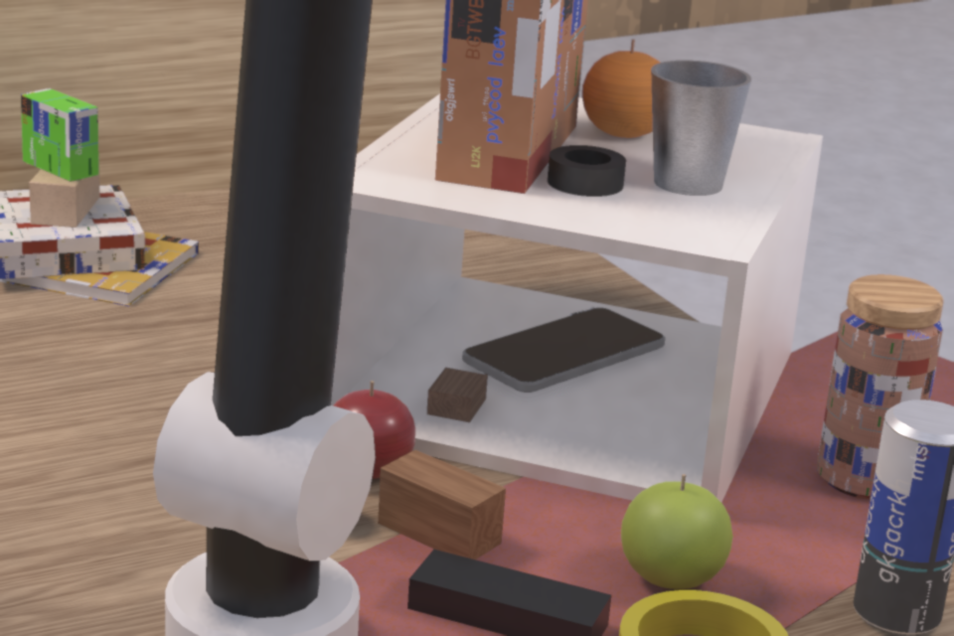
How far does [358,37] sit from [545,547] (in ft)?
1.27

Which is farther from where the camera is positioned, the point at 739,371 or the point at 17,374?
the point at 17,374

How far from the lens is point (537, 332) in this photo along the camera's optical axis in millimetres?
1415

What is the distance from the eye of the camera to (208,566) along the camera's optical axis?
1.01 m

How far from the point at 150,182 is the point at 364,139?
216 mm

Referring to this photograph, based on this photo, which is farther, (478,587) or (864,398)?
(864,398)

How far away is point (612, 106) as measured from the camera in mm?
1320

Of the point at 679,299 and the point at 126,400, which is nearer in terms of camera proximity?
the point at 126,400

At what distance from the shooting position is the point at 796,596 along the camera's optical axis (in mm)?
1121

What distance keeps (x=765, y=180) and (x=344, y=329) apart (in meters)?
0.31

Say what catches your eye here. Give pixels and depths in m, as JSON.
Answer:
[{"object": "can", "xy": [909, 522], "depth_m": 1.056}, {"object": "block", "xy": [441, 505], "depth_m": 1.129}]

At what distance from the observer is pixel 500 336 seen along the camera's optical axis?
1424 mm

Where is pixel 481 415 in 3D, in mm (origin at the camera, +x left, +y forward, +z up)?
(-3, 1295, -69)

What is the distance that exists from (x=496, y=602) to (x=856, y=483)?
0.31 m

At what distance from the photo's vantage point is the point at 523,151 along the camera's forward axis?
3.975 ft

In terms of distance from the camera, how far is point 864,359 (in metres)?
1.20

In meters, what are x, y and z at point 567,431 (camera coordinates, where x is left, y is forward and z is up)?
(-0.063, 1.281, -0.079)

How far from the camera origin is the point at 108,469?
121.2 cm
